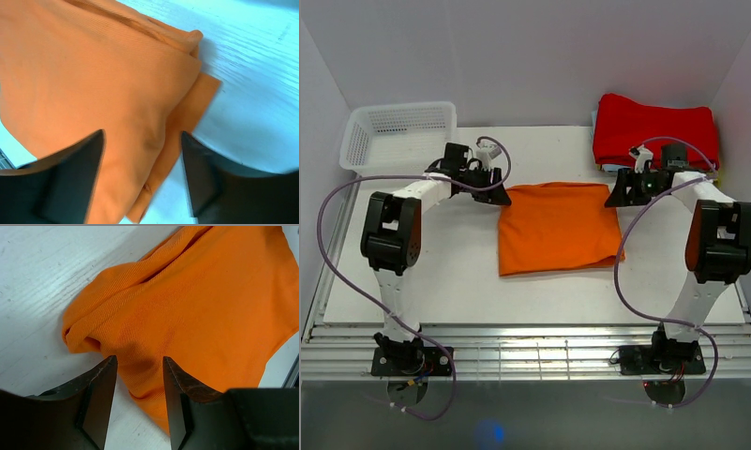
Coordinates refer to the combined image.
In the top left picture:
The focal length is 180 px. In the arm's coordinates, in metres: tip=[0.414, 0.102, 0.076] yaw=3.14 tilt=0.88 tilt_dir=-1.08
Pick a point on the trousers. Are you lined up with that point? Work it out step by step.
Trousers: at (93, 70)
Where the gripper would land, going straight down: (153, 130)
Offset right in the image ≈ -0.073 m
Offset up in the image ≈ 0.057 m
Image right, in the arm's axes = (cos(yaw), sin(yaw)) = (cos(3.14), sin(3.14)) = (-1.000, 0.002)
Image up, in the arm's axes = (-sin(yaw), cos(yaw)) = (-0.002, -1.000)
Move = offset right * image right + offset up * image up = -0.073 * (-1.000, 0.002) + 0.057 * (-0.002, -1.000) = (0.073, -0.057) m
Target = tip + move = (0.414, 0.102) + (0.073, -0.057) = (0.487, 0.045) m
Distance to move = sqrt(0.073^2 + (-0.057)^2) = 0.093 m
Lined up (within 0.02 m)? 0.093 >= 0.02, so no
